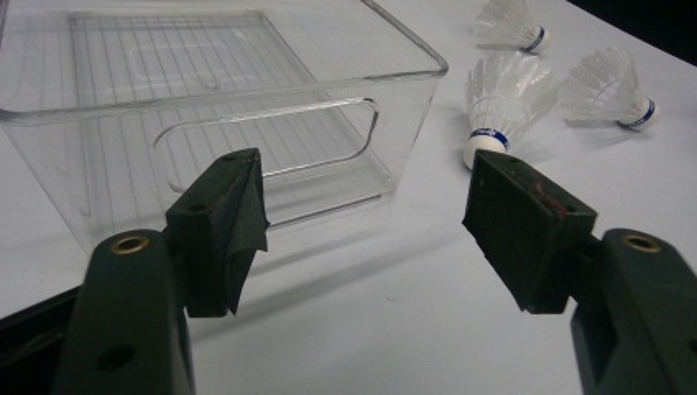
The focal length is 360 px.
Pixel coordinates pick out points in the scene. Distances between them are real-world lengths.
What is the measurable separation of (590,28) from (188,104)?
1.987 feet

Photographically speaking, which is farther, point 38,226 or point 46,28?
point 46,28

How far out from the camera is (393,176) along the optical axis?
0.195 meters

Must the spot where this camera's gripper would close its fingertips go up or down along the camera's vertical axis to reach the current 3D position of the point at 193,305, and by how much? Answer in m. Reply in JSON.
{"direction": "down", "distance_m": 0.028}

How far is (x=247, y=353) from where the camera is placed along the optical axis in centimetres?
13.3

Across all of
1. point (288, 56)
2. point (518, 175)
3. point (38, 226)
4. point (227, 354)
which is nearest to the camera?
point (518, 175)

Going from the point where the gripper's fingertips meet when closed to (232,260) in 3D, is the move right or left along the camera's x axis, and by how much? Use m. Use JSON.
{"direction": "left", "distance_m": 0.032}

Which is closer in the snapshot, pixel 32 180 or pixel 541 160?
pixel 32 180

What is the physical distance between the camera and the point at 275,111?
0.123m

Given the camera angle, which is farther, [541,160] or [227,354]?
[541,160]

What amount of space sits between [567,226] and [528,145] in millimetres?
220

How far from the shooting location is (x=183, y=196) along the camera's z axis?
0.079 m

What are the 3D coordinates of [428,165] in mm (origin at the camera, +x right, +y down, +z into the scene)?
(51, -21, 231)

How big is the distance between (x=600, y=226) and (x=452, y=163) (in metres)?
0.099

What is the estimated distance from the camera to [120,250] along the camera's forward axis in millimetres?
70

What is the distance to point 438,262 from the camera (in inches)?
7.04

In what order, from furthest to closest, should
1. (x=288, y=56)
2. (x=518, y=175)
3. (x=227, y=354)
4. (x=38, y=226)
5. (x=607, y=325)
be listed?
(x=288, y=56)
(x=38, y=226)
(x=227, y=354)
(x=518, y=175)
(x=607, y=325)

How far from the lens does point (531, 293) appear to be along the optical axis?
0.082 meters

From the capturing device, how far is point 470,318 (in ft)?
0.527

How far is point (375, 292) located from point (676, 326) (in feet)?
0.381

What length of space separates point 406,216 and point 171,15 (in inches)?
10.87

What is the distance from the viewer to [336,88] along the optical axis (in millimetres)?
129

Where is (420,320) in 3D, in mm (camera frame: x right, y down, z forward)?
(31, 53, 155)

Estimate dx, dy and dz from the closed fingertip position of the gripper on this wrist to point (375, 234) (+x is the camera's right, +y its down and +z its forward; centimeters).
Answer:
(0.9, 2.3, 7.6)

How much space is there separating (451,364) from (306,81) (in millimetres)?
218

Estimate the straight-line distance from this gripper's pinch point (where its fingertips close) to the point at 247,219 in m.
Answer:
0.036

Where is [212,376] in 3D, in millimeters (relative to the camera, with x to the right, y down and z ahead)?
(-48, 63, 125)
